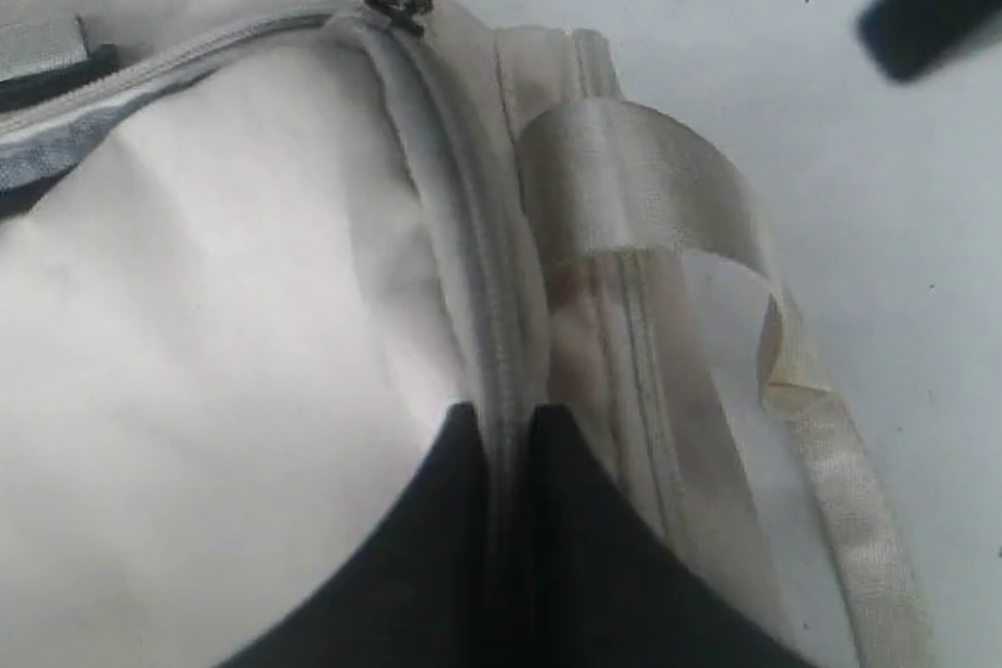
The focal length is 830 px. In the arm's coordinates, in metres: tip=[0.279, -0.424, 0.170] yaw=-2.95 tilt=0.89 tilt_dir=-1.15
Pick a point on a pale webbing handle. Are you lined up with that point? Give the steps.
Pale webbing handle: pixel (638, 182)
Going straight down, the gripper lands at: (645, 588)
Gap right in the image ~ 0.021 m
Gap up in the image ~ 0.050 m
Image right, in the arm's axes = (cos(yaw), sin(yaw)) = (cos(-2.95), sin(-2.95)) = (-0.982, -0.190)
Image up, in the arm's axes = (-sin(yaw), cos(yaw)) = (0.190, -0.982)
Move = gap right * image right + gap up * image up = 0.021 * (-0.982, -0.190) + 0.050 * (0.190, -0.982) = (-0.011, -0.053) m
New position = tip + move = (0.279, -0.424) + (-0.011, -0.053) = (0.268, -0.477) m
Distance to move = sqrt((-0.011)**2 + (-0.053)**2) = 0.054 m
Lined up (within 0.02 m)? 0.054 >= 0.02, so no
